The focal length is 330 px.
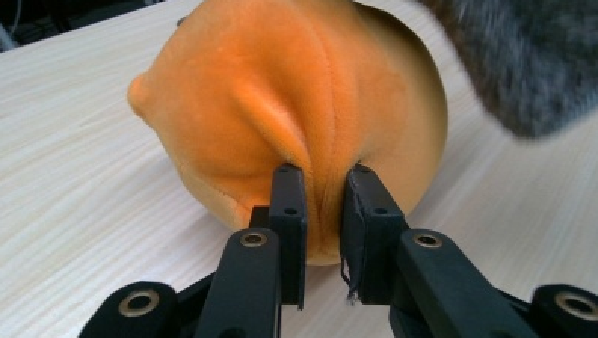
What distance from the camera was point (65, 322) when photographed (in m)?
0.152

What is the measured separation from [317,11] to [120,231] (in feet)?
0.540

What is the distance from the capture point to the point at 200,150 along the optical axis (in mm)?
100

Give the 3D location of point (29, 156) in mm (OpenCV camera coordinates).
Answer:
(-190, -9, 226)

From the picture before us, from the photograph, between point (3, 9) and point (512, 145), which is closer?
point (512, 145)

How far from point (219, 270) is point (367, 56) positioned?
0.231ft

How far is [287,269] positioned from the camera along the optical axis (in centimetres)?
7.9

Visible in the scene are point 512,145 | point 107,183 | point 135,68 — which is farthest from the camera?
point 135,68

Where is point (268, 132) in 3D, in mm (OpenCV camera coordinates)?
(-9, -10, 91)

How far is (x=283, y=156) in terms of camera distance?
9.4cm

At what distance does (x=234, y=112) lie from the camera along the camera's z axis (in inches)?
3.66

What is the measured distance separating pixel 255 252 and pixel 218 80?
0.173ft

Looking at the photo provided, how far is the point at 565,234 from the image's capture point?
190mm

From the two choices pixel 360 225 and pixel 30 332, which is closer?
pixel 360 225

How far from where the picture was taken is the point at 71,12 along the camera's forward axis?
1.125 metres

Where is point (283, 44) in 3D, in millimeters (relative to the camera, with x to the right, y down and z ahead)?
(-4, -34, 90)

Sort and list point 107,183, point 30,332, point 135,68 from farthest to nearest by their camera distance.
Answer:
point 135,68 → point 107,183 → point 30,332

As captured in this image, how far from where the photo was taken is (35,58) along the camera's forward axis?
0.318m

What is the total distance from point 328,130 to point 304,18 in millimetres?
31

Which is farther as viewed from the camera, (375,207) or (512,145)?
(512,145)

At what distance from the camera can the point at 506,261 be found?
17.7 centimetres

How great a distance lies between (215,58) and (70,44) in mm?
338

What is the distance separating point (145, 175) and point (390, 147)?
0.172 m
